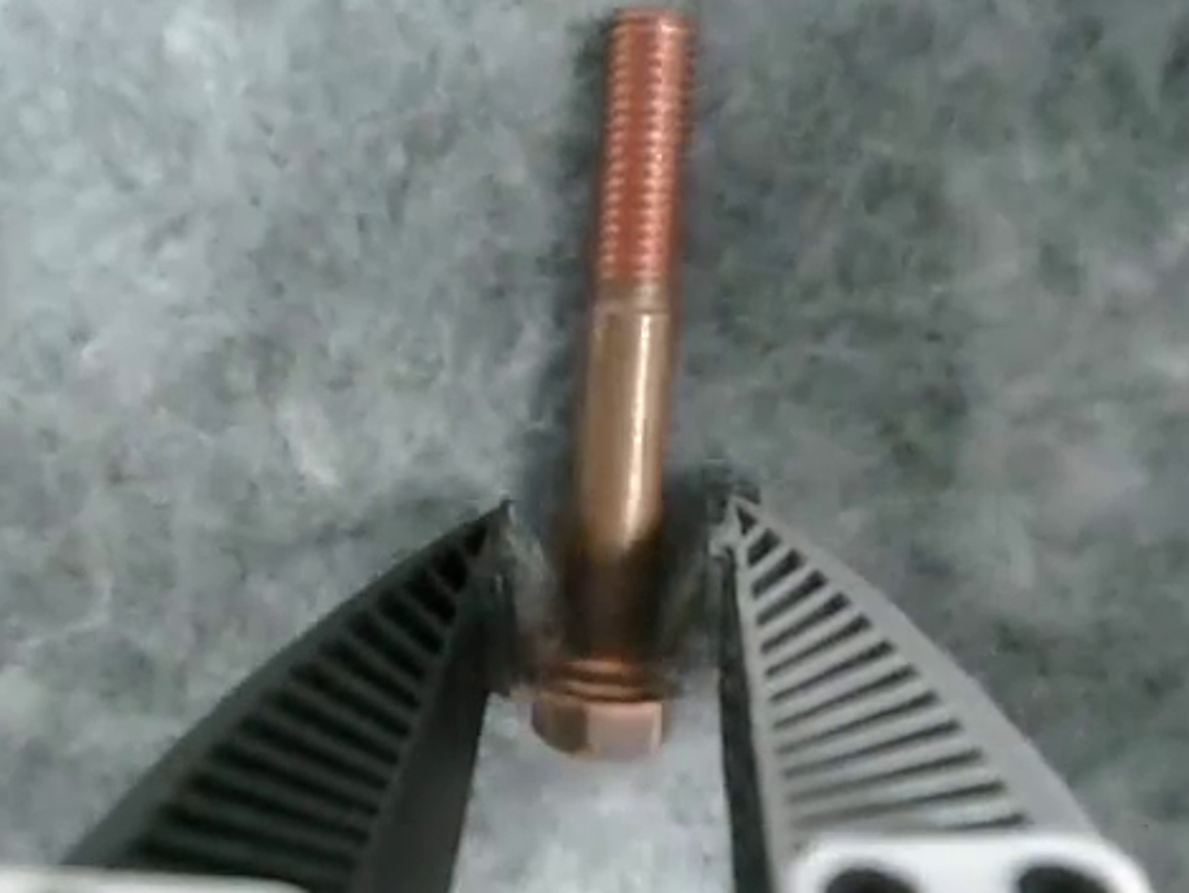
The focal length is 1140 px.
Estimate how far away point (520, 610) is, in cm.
11.8
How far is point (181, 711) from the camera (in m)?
0.133
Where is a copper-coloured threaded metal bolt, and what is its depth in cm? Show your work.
Position in the image: (632, 331)
Endpoints: (593, 755), (675, 11)
Size in pixels = √((675 - 593)² + (755 - 11)²) = 749 px
Actual size ≈ 7.3 cm
Depth = focal length · actual size / size in pixels = 1140 · 7.3 / 749 = 11.1 cm
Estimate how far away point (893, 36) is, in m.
0.113
